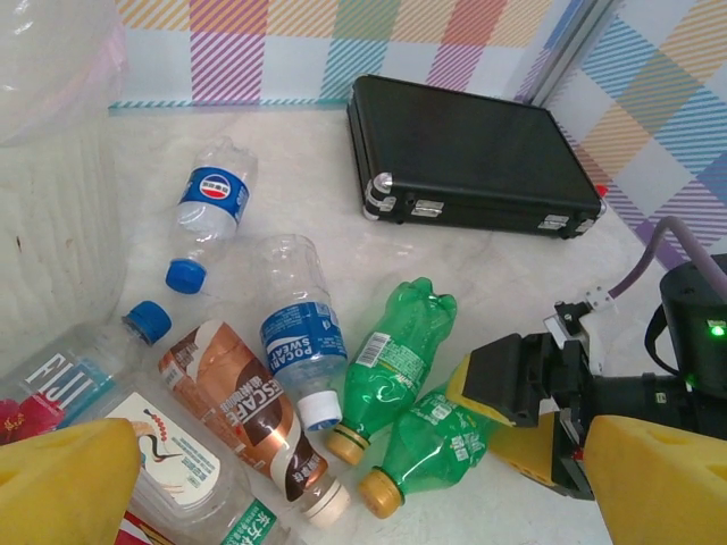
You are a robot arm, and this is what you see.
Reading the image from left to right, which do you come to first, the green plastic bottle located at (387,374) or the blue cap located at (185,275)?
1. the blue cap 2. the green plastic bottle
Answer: 1
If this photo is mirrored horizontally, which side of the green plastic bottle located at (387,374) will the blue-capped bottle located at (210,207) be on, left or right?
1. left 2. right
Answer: 2
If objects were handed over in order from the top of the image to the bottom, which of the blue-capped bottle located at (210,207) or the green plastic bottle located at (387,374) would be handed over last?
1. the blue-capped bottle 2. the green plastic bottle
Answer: 2
